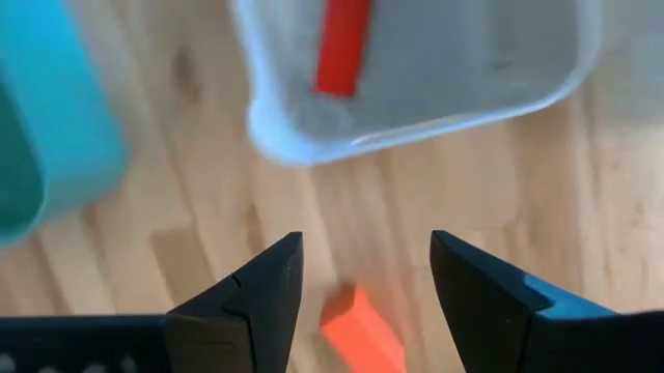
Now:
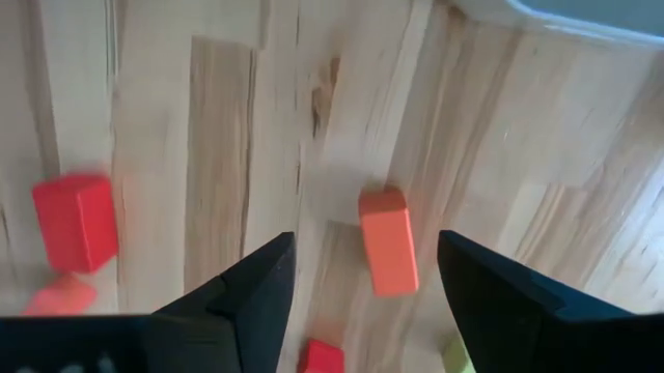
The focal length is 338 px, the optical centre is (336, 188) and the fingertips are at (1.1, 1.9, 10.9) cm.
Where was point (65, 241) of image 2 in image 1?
out of view
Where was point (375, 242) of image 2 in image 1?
[344, 344]
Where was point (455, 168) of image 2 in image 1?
[391, 248]
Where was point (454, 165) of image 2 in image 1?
[389, 246]
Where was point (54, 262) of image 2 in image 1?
out of view
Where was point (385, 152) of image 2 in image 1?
[326, 260]
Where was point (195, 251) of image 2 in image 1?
out of view
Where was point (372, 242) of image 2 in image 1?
[342, 345]
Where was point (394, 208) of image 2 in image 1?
[355, 301]
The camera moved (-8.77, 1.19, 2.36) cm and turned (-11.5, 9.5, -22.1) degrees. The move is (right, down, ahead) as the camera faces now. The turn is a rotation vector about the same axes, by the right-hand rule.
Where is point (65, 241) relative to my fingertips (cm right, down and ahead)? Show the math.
Match in image 1: out of view, so can't triangulate
Depth by eye ≈ 21.9 cm
Right of the camera ≈ -17.8 cm
Down from the camera ≈ 3.5 cm
From the fingertips = (right, down, depth) − fingertips = (-17.8, 3.5, 21.9) − (1.1, 1.9, 10.9) = (-18.9, 1.6, 11.0) cm
Between the fingers? no
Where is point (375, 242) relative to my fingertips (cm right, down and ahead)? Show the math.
Match in image 1: (344, 344)
Lens distortion: small
Without the rotation = (344, 344) rotated by (11.5, -9.5, 22.1) degrees = (246, 253)
Parallax in x = 246 − 375 = -129 px
Pixels from centre = 246 − 336 = -90 px
Depth = (focal length × move right − pixels from centre × move ahead) ÷ parallax = (338 × (-8.77) − (-90) × 2.36) ÷ (-129) = (-2964.26 − (-212.4)) ÷ (-129) = -2751.86 ÷ (-129) = 21.3 cm
Right of the camera = (x − centre x) × depth ÷ focal length = (375 − 336) × 21.3 ÷ 338 = 2.5 cm
Down from the camera = (y − centre y) × depth ÷ focal length = (242 − 188) × 21.3 ÷ 338 = 3.4 cm
From the fingertips = (right, down, depth) − fingertips = (2.5, 3.4, 21.3) − (1.1, 1.9, 10.9) = (1.4, 1.5, 10.4) cm
Between the fingers? no
